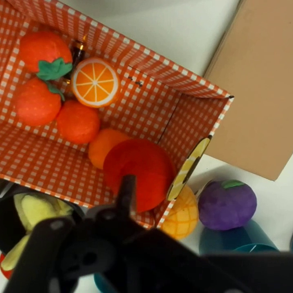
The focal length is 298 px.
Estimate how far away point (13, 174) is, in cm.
30.3
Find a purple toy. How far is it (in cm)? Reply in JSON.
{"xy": [228, 206], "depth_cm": 40.1}
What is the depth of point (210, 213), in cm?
40.6
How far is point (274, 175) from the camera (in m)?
0.450
